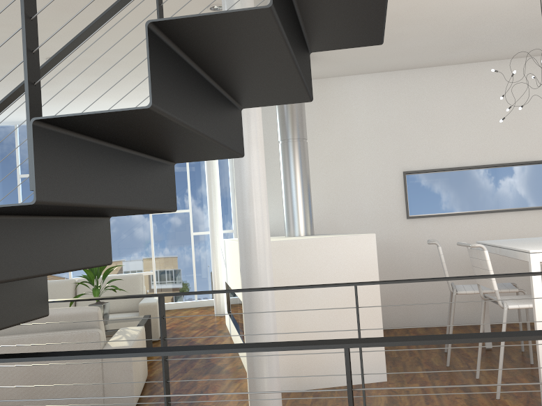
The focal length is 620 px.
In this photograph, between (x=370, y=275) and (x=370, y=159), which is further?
(x=370, y=159)

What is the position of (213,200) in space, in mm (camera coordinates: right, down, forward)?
(-639, -24, 6829)

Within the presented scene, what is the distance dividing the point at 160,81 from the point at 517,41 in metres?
4.13

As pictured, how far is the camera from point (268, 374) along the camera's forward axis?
8.97ft

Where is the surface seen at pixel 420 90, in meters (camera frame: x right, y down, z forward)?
(1.28, -0.96, 5.29)

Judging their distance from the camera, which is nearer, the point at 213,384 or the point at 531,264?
the point at 531,264

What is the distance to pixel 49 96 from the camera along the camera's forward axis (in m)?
6.24

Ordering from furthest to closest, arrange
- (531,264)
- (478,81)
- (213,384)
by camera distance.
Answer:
(478,81) > (213,384) > (531,264)

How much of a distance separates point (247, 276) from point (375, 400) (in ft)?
3.33

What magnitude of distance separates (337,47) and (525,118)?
3677 millimetres

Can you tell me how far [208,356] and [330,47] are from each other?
10.3 ft

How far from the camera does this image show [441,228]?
5231 mm

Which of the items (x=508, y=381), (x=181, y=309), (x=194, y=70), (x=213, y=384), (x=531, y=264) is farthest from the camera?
(x=181, y=309)

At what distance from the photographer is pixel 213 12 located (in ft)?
3.84

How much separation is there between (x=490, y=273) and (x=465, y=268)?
218 cm

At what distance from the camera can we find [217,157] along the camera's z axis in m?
2.03

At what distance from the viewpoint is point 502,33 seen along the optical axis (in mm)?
4439

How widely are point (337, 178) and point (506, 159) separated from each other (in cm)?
141

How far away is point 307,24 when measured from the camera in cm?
177

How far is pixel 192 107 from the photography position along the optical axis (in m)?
1.47

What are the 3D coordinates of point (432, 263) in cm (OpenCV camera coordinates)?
(137, 51, 523)

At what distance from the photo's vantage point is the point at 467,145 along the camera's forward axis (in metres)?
5.22
